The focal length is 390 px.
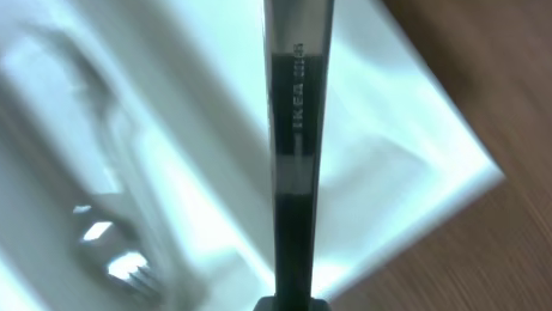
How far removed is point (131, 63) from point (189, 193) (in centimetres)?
8.0

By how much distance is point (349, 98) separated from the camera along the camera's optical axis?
9.00 inches

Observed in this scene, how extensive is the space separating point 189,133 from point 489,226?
7.37 inches

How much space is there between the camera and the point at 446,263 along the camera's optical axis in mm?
230

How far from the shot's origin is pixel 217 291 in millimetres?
228

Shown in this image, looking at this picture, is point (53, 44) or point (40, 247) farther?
point (53, 44)

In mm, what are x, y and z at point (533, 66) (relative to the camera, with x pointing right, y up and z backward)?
(155, 54, -229)

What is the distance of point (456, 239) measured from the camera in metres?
0.230

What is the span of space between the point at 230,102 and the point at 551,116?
19.3cm

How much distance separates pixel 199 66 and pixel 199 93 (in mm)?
16

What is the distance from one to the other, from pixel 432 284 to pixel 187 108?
18.2cm

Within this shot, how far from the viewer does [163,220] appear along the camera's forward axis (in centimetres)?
23.4

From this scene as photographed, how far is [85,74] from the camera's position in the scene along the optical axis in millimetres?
233

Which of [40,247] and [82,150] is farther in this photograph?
[82,150]

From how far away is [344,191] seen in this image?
22.5 cm

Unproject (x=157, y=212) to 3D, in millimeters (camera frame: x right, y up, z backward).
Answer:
(-71, -34, -235)

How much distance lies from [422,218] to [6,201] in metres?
0.219

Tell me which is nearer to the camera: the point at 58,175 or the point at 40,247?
the point at 40,247

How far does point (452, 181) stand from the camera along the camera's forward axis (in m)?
0.180

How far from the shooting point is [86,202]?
237 millimetres

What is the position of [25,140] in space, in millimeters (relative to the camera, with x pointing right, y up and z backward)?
(-150, 9, -238)
